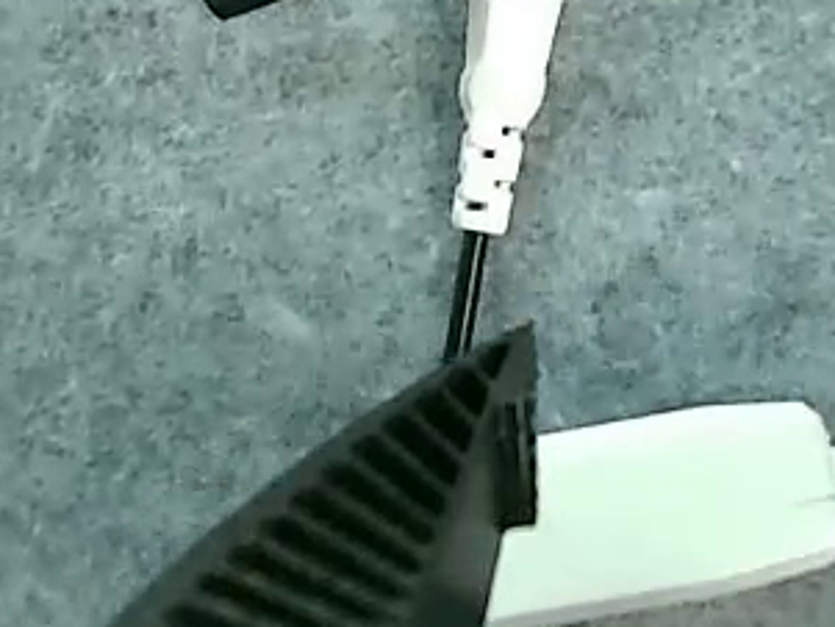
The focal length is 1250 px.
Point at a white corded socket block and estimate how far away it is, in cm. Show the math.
Location: (700, 500)
Edges: (666, 415), (698, 601)
Size in the image = √((698 − 666)² + (601 − 415)²) = 189 px
Physical size ≈ 2.0 cm
Distance from the camera = focal length × physical size / size in the image = 1250 × 2.0 / 189 = 13.2 cm
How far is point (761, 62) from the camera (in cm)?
17.7
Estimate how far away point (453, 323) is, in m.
0.172
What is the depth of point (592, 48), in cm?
18.1
